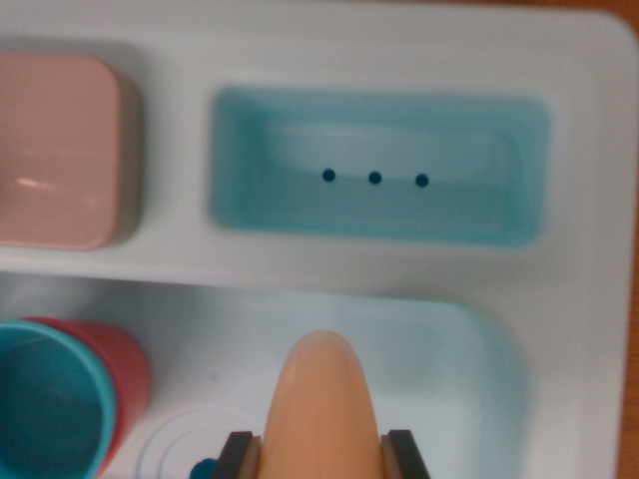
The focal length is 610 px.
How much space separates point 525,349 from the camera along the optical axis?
17.0cm

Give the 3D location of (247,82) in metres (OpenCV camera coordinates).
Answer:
(-0.021, -0.046, 0.171)

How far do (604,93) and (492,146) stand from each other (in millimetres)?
45

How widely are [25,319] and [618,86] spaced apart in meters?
0.183

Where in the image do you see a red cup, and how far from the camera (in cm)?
(125, 374), 20.5 cm

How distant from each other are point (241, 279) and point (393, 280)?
4.3 centimetres

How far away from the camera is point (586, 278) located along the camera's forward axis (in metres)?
0.166

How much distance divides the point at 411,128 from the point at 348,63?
42 mm

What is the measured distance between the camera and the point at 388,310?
23.3 cm

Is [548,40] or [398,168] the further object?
[398,168]

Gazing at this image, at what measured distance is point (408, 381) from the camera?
23.4 cm

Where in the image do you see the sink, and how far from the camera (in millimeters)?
(579,329), 167 millimeters

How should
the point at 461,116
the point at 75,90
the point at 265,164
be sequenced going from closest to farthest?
the point at 75,90 < the point at 461,116 < the point at 265,164

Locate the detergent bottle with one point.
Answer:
(324, 399)

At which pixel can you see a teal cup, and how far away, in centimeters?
[50,409], 22.0 centimeters

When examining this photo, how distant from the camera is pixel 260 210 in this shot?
0.683 feet

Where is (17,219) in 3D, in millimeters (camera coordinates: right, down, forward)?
(-79, -7, 160)

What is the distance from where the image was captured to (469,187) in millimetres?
208

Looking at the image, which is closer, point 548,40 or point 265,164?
point 548,40

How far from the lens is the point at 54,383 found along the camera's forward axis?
220 mm

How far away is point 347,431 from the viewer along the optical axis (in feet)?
0.441
